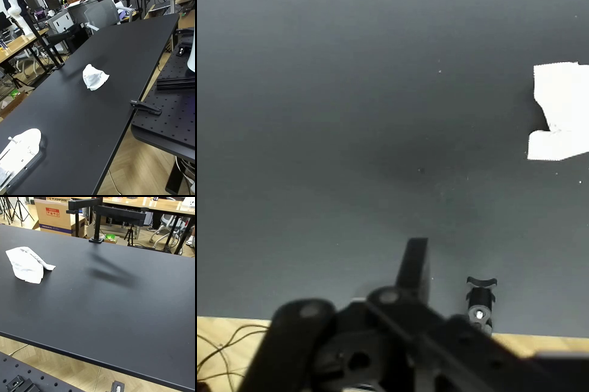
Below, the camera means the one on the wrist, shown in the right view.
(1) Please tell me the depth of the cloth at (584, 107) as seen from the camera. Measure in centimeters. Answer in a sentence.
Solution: The cloth at (584, 107) has a depth from the camera of 53.6 cm.
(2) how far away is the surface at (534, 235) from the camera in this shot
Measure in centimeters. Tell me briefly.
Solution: The depth of the surface at (534, 235) is 66.4 cm.
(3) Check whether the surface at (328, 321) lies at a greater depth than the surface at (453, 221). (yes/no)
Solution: no
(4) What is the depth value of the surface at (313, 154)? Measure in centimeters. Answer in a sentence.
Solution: The z-distance from the camera to the surface at (313, 154) is 67.4 cm.
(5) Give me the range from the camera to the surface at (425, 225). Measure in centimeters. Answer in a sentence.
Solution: The image puts the surface at (425, 225) at a depth of 69.9 cm.
